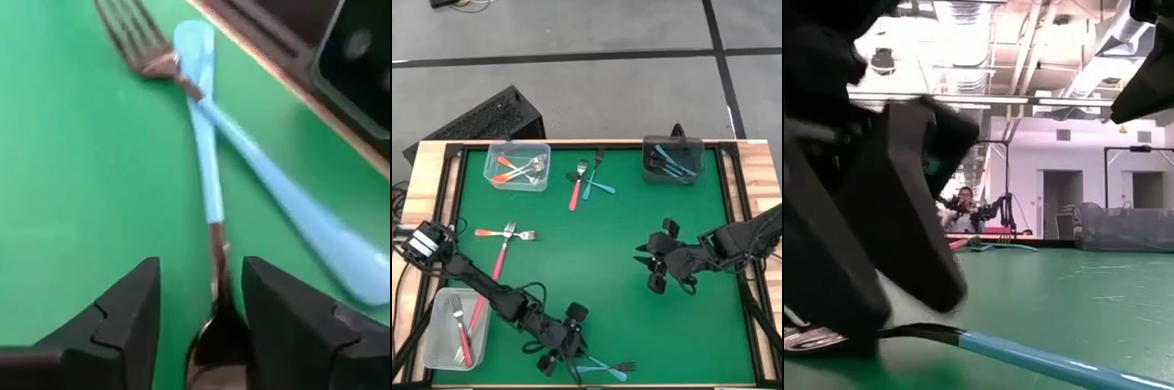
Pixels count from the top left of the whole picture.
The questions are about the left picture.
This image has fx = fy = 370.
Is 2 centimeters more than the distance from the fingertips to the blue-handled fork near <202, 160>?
Nope.

